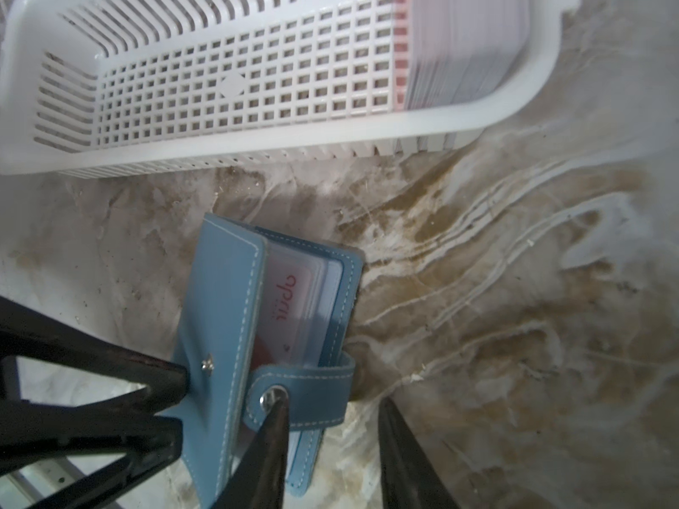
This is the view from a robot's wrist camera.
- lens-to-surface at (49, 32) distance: 17.3 cm
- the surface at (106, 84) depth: 19.2 cm
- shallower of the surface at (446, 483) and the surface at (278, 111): The surface at (446, 483)
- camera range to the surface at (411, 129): 8.4 cm
